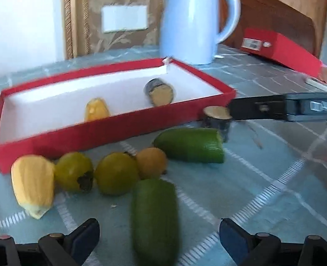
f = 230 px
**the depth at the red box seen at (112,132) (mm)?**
Looks like 243 mm.

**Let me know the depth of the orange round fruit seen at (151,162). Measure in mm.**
The depth is 199 mm.

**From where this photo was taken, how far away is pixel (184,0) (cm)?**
Maybe 52.1 cm.

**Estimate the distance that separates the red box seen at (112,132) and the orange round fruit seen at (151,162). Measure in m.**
It's about 0.067 m.

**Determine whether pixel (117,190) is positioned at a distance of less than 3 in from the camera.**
No

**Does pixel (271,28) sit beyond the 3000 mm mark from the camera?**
No

